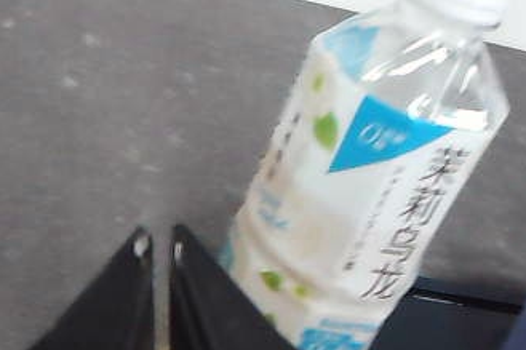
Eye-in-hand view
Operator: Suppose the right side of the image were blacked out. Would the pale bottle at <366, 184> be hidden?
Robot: yes
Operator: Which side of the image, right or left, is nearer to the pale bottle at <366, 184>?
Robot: right
